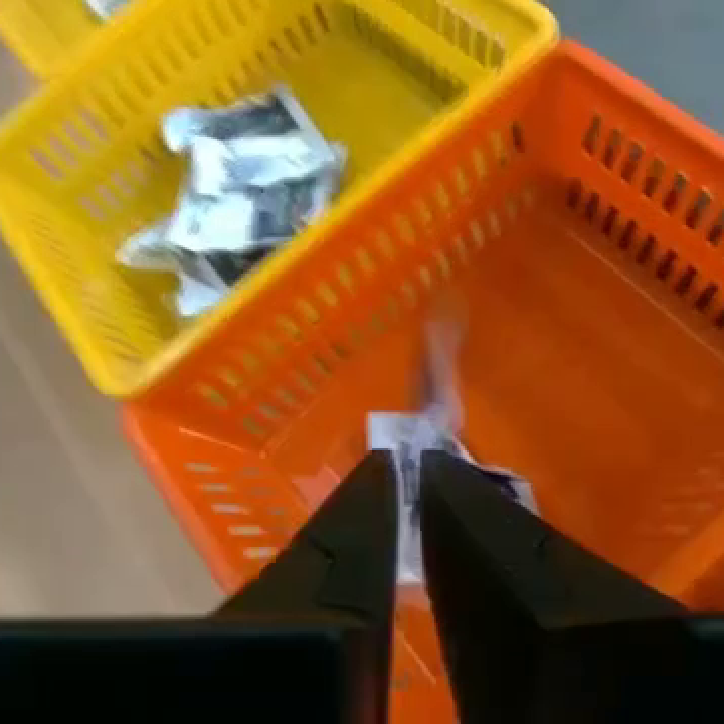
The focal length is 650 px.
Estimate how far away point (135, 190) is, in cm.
24.7
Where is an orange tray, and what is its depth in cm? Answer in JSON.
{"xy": [704, 322], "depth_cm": 18.6}
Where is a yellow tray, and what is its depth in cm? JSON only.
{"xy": [387, 63], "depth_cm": 24.5}
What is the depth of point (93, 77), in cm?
21.3
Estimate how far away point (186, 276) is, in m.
0.215
